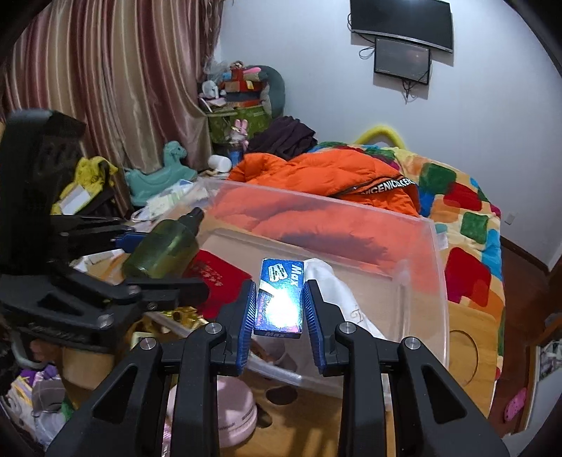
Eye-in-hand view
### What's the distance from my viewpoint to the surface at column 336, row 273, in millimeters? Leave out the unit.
226

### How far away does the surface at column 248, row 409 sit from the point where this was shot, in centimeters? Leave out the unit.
10.1

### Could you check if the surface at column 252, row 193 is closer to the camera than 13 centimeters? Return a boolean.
False

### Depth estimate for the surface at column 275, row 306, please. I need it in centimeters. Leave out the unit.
11.6

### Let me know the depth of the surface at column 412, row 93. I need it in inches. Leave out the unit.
41.6

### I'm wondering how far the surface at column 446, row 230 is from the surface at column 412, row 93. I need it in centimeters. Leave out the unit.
121.2

